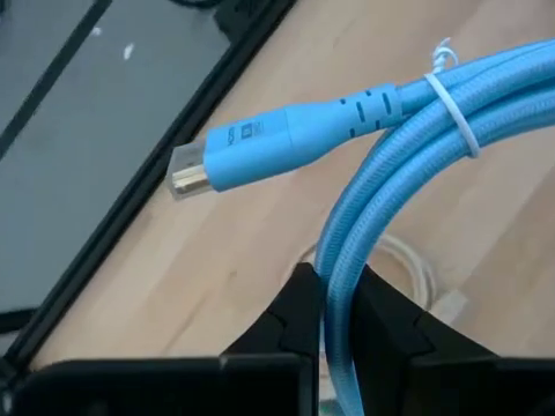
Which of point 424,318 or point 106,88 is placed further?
point 106,88

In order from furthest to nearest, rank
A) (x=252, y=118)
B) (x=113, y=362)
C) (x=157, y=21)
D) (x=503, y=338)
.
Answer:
1. (x=157, y=21)
2. (x=503, y=338)
3. (x=252, y=118)
4. (x=113, y=362)

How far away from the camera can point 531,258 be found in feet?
1.039

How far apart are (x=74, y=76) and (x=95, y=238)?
1326mm

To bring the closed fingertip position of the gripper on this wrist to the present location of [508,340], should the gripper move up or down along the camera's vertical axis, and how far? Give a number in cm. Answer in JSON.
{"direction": "down", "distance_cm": 9.5}

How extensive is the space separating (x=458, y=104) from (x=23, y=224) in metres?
1.701

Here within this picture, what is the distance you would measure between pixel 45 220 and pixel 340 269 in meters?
1.603

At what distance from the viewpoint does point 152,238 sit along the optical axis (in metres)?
0.403

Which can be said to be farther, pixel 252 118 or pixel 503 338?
pixel 503 338

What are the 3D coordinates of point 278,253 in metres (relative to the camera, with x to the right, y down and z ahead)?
(0.001, 0.045, 0.369)

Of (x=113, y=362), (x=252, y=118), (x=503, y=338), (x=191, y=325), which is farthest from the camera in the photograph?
(x=191, y=325)

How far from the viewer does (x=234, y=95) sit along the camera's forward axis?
0.399m

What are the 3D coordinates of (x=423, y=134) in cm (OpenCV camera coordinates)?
(3.1, -1.6, 7.9)

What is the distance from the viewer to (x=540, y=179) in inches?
12.68

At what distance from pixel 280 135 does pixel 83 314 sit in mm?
410

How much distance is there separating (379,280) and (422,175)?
28 mm

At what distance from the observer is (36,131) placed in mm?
1482

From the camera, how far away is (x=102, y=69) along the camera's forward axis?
1.435m

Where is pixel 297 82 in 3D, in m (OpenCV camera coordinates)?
(0.021, -0.129, 0.385)

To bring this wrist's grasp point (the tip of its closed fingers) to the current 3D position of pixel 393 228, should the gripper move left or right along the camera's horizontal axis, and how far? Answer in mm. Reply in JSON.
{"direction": "right", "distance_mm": 94}

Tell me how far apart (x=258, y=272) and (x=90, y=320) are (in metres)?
0.194

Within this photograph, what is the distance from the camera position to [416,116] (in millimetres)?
80

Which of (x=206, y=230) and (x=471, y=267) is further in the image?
(x=206, y=230)

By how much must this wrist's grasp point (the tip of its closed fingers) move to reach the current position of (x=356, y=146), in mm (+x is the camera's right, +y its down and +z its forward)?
(62, -81, 255)

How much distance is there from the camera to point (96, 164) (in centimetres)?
139.9

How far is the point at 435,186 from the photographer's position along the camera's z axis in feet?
1.123

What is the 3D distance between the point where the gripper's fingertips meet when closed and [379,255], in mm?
252
